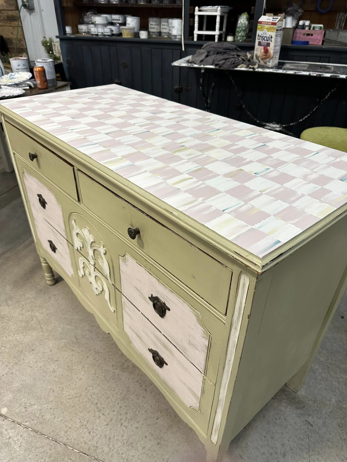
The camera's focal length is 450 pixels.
Input: Quick check: how far is the gray folded cloth at pixel (223,56) from the carved white scrollwork ornament at pixel (92,259) in m? Number only.
Output: 1.58
Input: What's the biggest dimension of the gray folded cloth in m? Number only.
Output: 0.37
Input: Does a 0.06 m opening suffice to grasp the triscuit box across its width?
Output: No.
Input: Which sits further from the lens, the triscuit box or the carved white scrollwork ornament?
Output: triscuit box
Input: Camera distance of the gray folded cloth in m? Number only.
Output: 2.55
Input: Is the carved white scrollwork ornament bigger than the triscuit box, or the other way around?
Output: carved white scrollwork ornament
